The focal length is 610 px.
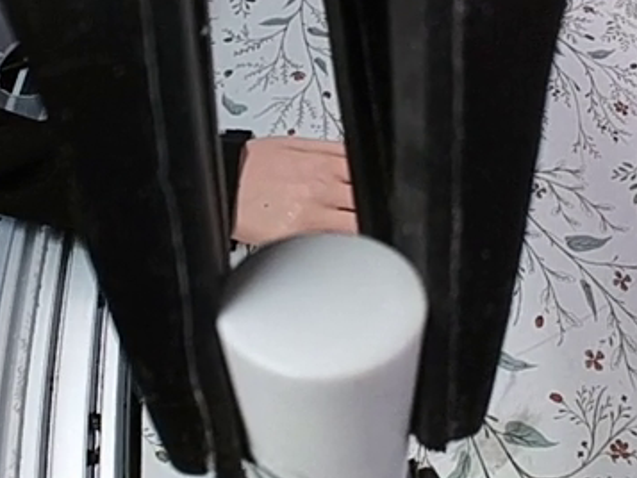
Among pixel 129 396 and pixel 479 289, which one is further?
pixel 129 396

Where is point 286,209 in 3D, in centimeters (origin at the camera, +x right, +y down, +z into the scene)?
(-1.9, -1.8, 36.7)

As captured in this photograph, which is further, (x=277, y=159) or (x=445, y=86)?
(x=277, y=159)

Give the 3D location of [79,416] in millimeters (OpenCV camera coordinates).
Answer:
(-137, 104, 323)

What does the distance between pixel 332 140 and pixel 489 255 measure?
39.5cm

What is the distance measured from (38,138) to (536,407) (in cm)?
35.2

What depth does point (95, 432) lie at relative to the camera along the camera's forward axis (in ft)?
1.050

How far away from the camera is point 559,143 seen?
43.0 cm

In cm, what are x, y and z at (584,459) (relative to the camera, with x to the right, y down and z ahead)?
(14.7, 12.6, 30.5)

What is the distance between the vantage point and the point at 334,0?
0.246ft

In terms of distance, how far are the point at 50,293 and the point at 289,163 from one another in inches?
6.94

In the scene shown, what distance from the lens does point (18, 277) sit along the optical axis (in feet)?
1.222

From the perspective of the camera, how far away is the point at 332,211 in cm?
37.0

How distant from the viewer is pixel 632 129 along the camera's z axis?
1.432ft

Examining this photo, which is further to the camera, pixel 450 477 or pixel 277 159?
pixel 277 159

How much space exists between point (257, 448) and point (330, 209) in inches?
12.73

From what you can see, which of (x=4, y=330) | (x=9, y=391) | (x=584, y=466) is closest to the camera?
(x=584, y=466)

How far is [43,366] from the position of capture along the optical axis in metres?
0.339

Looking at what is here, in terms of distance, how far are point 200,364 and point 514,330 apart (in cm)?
33.2

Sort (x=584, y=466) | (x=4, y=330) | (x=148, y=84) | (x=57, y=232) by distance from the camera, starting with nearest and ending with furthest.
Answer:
(x=148, y=84), (x=584, y=466), (x=4, y=330), (x=57, y=232)

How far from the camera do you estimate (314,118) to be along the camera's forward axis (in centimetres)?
44.7

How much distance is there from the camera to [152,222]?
4.0 cm

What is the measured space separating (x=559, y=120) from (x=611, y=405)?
227mm
